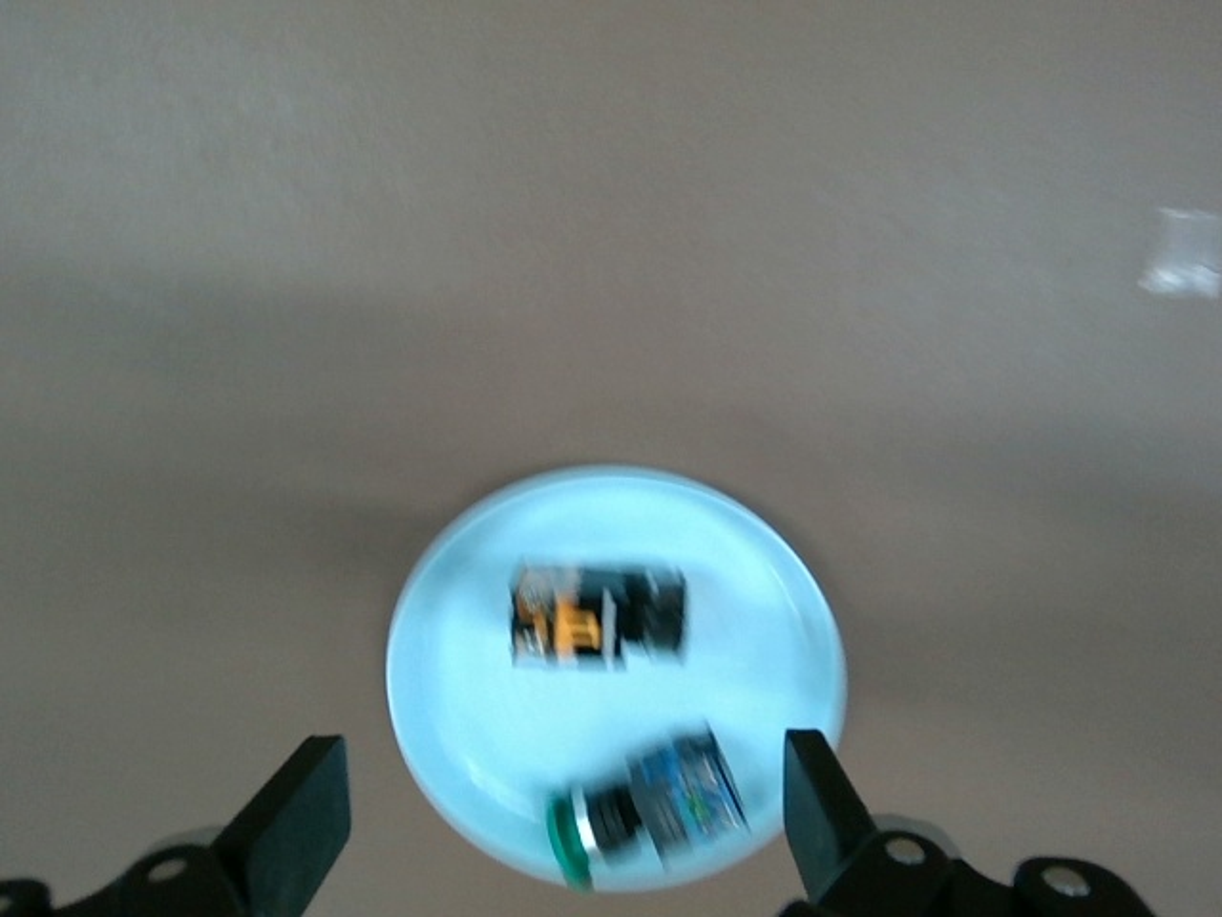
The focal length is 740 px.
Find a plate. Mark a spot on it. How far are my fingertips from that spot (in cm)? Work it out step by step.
Where the fingertips would meet: at (570, 746), depth ~ 16.4 cm
Plate: at (499, 736), depth ~ 32.1 cm
Forward = object depth - fingertip depth = 32.1 - 16.4 = 15.7 cm
Right of the fingertips ~ -4.1 cm
Down from the fingertips ~ 5.5 cm
Total distance = sqrt(forward**2 + right**2 + down**2) = sqrt(15.7**2 + (-4.1)**2 + 5.5**2) = 17.1 cm
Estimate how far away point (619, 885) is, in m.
0.34
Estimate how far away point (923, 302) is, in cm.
28.1
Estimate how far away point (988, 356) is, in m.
0.28
